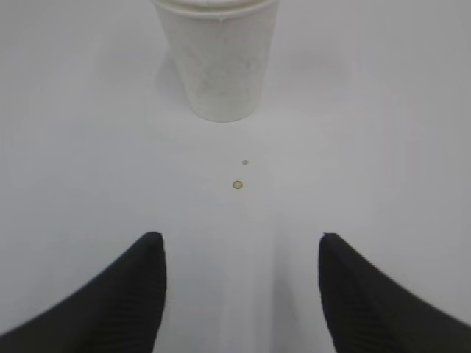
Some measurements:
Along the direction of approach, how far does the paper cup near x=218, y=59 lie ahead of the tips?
0.11 metres
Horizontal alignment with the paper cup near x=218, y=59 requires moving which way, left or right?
left
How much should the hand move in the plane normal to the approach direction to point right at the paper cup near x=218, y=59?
0.01 metres left, 0.05 metres up
